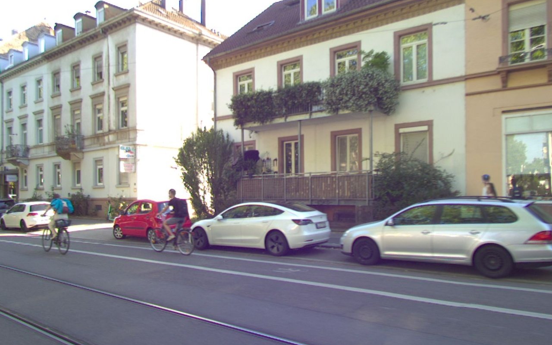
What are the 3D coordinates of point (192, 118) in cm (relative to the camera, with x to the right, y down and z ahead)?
(-569, -359, 2921)

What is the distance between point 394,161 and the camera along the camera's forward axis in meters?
15.5

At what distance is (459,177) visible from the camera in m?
14.8

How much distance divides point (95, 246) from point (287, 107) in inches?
345

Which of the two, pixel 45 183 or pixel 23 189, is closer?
pixel 45 183

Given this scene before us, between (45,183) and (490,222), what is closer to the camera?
(490,222)

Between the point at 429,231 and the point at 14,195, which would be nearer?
the point at 429,231

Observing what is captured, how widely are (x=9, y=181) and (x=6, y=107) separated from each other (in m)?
6.95

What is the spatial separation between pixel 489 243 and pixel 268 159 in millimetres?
12091

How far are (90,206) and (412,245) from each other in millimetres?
24988

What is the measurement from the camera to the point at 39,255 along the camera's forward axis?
11.5 m

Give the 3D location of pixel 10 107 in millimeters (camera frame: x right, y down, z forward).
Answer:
(-24009, -5705, 37678)

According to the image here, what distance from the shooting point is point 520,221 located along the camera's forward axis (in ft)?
26.8

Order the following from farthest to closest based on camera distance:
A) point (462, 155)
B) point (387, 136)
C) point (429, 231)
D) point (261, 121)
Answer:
point (261, 121) → point (387, 136) → point (462, 155) → point (429, 231)

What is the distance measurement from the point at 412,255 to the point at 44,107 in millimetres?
32560

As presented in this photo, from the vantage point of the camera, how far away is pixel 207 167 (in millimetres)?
19489

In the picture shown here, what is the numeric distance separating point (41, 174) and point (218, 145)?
68.1 feet

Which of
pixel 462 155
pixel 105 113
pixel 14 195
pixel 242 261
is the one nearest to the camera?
pixel 242 261

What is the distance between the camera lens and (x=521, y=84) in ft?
45.6

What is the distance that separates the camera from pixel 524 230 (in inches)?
318

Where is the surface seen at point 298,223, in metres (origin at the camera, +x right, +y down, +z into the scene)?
(0.58, 1.27, 11.12)

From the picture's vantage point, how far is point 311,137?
18.3 metres

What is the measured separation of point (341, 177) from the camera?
15.8m
